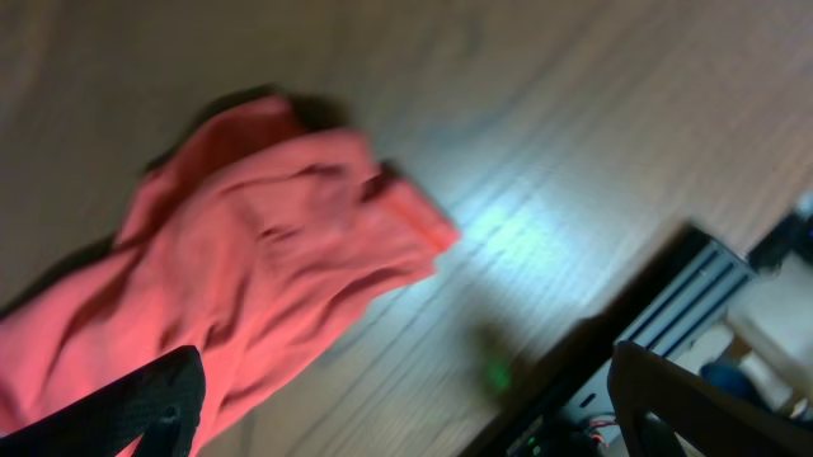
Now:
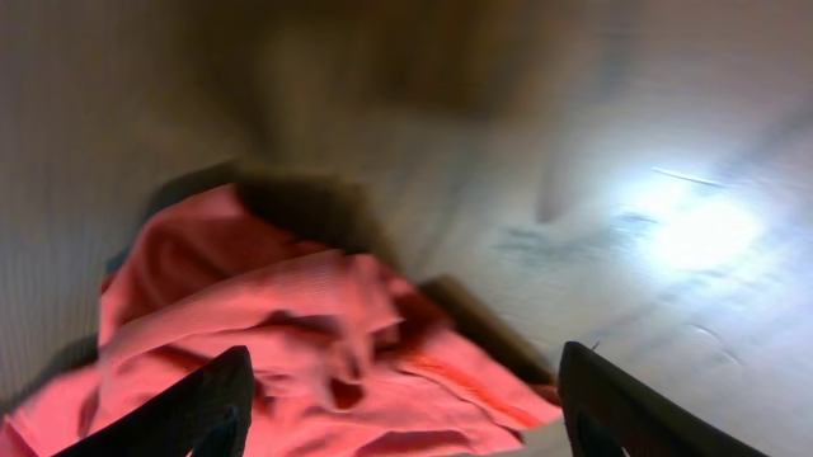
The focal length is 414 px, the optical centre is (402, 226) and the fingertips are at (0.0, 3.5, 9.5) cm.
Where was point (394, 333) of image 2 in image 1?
[371, 187]
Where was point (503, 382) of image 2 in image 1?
[427, 217]
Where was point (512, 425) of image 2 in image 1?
[433, 248]
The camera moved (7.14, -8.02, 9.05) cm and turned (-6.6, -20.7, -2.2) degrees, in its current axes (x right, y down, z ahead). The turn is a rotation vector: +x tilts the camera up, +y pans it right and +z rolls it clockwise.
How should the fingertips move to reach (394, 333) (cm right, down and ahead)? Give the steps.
Same point in image 1: (371, 187)
Lens distortion: small
Without the rotation = (371, 187) rotated by (6.6, 20.7, 2.2) degrees = (528, 137)
Parallax in y = 137 − 333 = -196 px
Pixels from centre = 137 − 226 = -89 px
Depth = (focal length × move down − pixels from centre × move ahead) ÷ parallax = (414 × (-8.02) − (-89) × 9.05) ÷ (-196) = (-3320.28 − (-805.45)) ÷ (-196) = -2514.83 ÷ (-196) = 12.8 cm
Right of the camera = (x − centre x) × depth ÷ focal length = (394 − 402) × 12.8 ÷ 414 = -0.2 cm
Down from the camera = (y − centre y) × depth ÷ focal length = (333 − 226) × 12.8 ÷ 414 = 3.3 cm
From the fingertips = (right, down, depth) − fingertips = (-0.2, 3.3, 12.8) − (0.0, 3.5, 9.5) = (-0.2, -0.2, 3.3) cm
Would closing now pinch that exact spot? no
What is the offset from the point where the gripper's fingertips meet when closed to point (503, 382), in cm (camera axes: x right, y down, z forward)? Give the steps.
Same point in image 1: (427, 217)
Lens distortion: small
Without the rotation = (427, 217) rotated by (6.6, 20.7, 2.2) degrees = (590, 169)
Parallax in y = 169 − 382 = -213 px
Pixels from centre = 169 − 226 = -57 px
Depth = (focal length × move down − pixels from centre × move ahead) ÷ parallax = (414 × (-8.02) − (-57) × 9.05) ÷ (-213) = (-3320.28 − (-515.85)) ÷ (-213) = -2804.43 ÷ (-213) = 13.2 cm
Right of the camera = (x − centre x) × depth ÷ focal length = (503 − 402) × 13.2 ÷ 414 = 3.2 cm
Down from the camera = (y − centre y) × depth ÷ focal length = (382 − 226) × 13.2 ÷ 414 = 5.0 cm
From the fingertips = (right, down, depth) − fingertips = (3.2, 5.0, 13.2) − (0.0, 3.5, 9.5) = (3.2, 1.5, 3.7) cm
Would closing now pinch that exact spot? no
